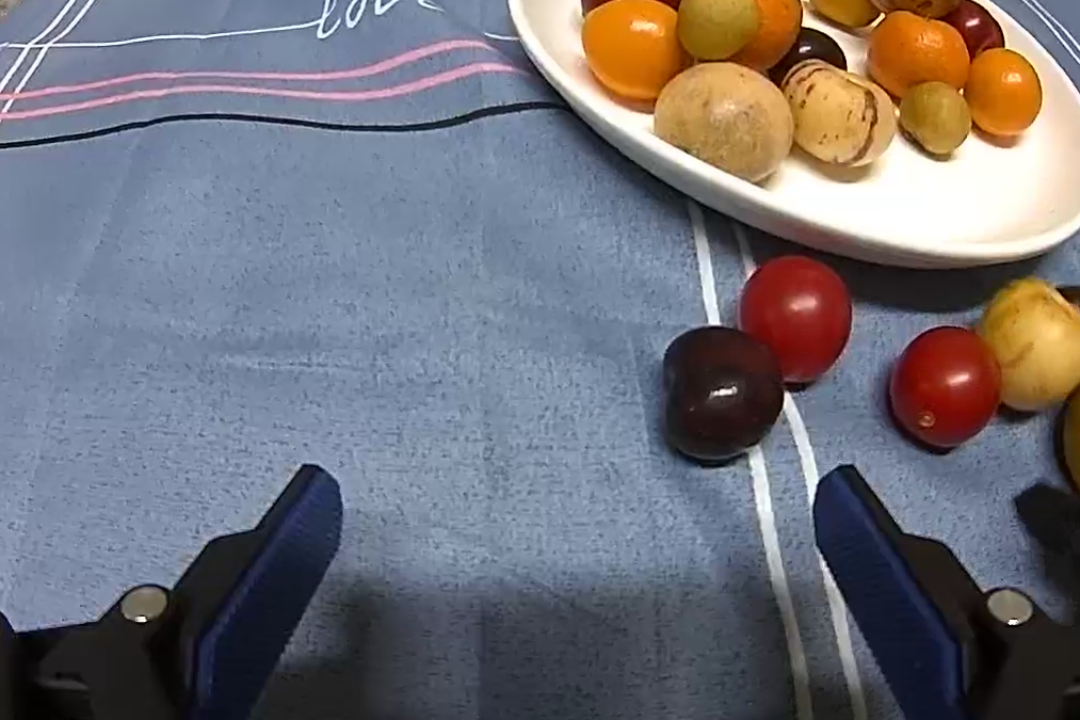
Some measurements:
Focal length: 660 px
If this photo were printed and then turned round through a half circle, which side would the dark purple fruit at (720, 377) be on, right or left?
left

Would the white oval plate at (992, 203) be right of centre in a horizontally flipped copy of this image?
no

